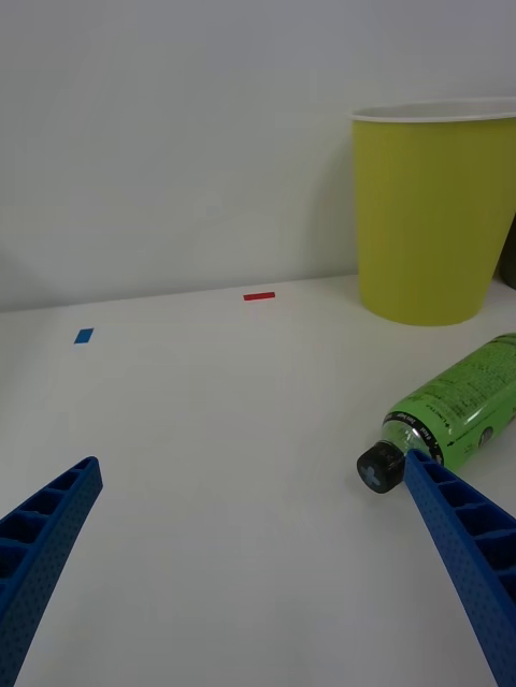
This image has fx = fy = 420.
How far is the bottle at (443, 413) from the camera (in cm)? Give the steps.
Real span ≈ 5.9 cm
Edges: (425, 385), (471, 454)
Span in the image = √((471 − 425)² + (454 − 385)²) = 83 px
Distance = focal length × real span / span in the image = 420 × 5.9 / 83 = 29.9 cm
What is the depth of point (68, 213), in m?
0.581
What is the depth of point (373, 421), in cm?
38.3
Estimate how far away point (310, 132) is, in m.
0.552
